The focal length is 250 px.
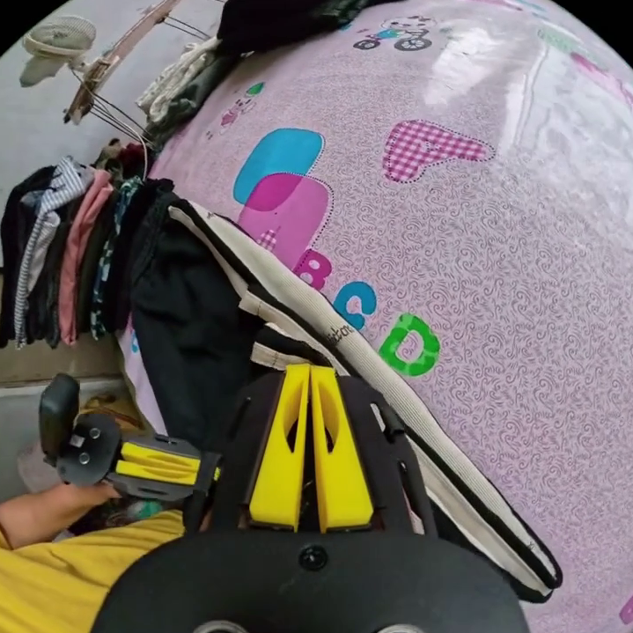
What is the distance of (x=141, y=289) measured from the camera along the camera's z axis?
32.4 centimetres

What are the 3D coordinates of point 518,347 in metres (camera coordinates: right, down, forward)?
(0.124, 0.013, 0.122)

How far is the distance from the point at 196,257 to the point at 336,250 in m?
0.170

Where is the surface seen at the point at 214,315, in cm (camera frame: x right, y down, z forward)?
(-10.7, -0.4, 24.8)

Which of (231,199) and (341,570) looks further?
(231,199)

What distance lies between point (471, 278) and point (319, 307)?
0.104 m

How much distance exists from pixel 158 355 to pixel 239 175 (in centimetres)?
26.1

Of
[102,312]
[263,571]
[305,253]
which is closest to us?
[263,571]

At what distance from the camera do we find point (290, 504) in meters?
0.052

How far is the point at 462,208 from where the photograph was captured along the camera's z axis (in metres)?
0.150

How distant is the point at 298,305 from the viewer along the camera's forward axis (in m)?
0.178

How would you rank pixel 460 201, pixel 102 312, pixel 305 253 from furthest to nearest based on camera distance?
pixel 102 312, pixel 305 253, pixel 460 201

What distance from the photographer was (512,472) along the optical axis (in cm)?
10.6

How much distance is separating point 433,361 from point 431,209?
107 millimetres

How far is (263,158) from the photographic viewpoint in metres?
0.274

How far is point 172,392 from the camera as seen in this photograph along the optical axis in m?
0.266

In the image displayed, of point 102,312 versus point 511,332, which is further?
point 102,312

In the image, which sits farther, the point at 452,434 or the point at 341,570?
the point at 452,434

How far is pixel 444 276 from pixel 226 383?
0.696 ft

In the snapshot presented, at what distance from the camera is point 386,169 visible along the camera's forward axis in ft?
0.612

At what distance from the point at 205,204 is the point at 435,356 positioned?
354 mm

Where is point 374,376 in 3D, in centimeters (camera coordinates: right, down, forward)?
(3.7, 3.6, 14.9)

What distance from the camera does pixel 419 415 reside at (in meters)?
0.137
